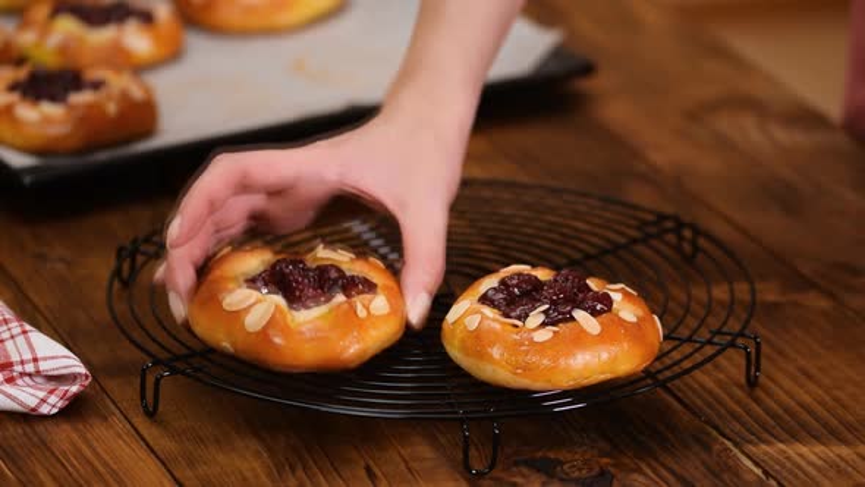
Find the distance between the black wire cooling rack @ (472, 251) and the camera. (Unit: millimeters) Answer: approx. 1100 mm
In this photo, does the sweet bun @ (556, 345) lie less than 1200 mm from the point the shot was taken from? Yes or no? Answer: yes
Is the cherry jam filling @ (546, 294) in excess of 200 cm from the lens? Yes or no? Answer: no
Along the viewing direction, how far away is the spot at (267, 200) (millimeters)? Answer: approx. 1020 mm
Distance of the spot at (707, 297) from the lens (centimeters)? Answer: approx. 106.4 cm
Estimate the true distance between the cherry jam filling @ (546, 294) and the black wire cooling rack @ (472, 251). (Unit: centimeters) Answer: approx. 14.8 cm
